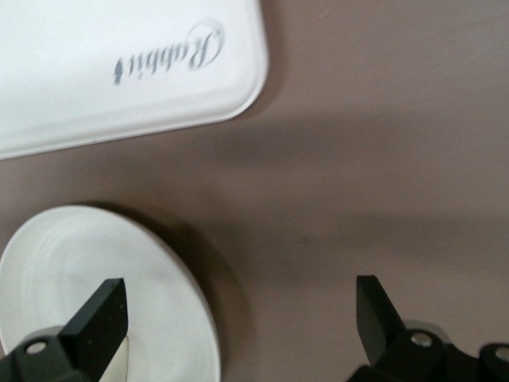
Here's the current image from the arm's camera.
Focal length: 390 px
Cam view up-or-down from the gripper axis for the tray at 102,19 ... up
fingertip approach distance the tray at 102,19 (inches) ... 4.0
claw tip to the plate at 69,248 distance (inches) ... 7.4
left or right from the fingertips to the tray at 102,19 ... left
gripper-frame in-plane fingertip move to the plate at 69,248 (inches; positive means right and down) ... (-5.4, 1.4)
